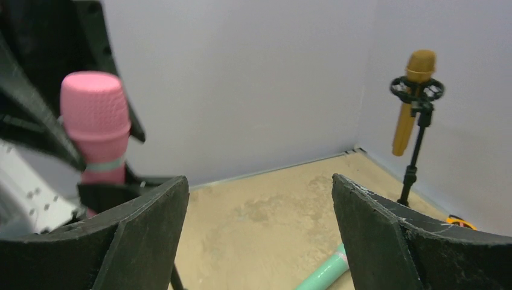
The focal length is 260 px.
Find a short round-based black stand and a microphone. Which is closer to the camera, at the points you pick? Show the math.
Short round-based black stand: at (431, 89), depth ≈ 49.0 cm
Microphone: at (95, 113), depth ≈ 17.9 cm
Compare the depths: 17.9 < 49.0
Closer: microphone
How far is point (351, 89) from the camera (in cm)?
82.3
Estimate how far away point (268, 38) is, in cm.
67.6
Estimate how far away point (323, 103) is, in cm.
81.5
